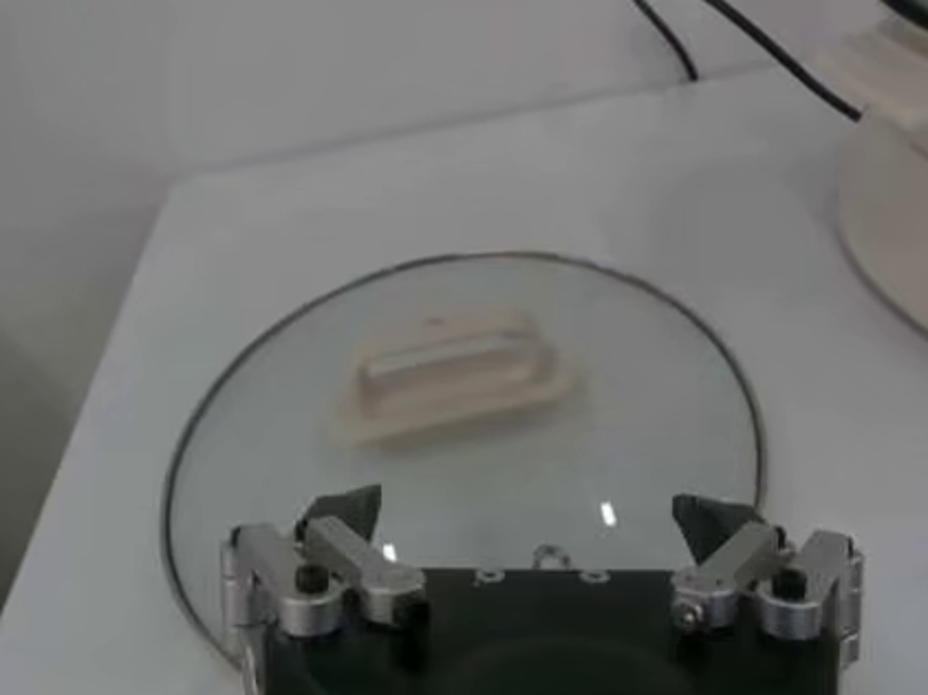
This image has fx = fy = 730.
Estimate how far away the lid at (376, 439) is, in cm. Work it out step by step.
Real size ≈ 28.1 cm
Endpoints: (170, 470), (745, 384)
Apparent size = sqrt((745 - 170)^2 + (470 - 384)^2) = 581 px
Distance = focal length * real size / apparent size = 730 * 28.1 / 581 = 35.3 cm
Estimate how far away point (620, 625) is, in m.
0.15
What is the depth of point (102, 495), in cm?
35.0
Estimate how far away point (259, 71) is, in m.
0.56
